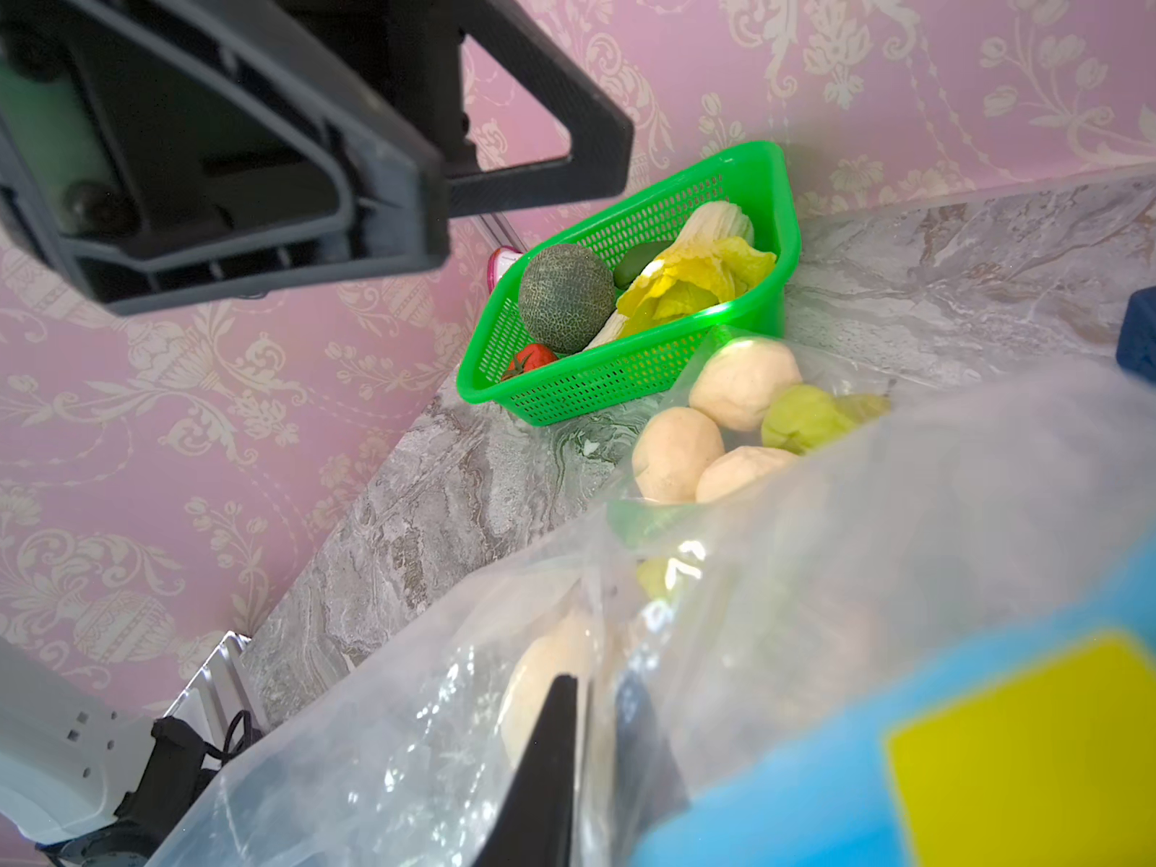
The breadth of the melon located at (568, 281) is about 105 millimetres.
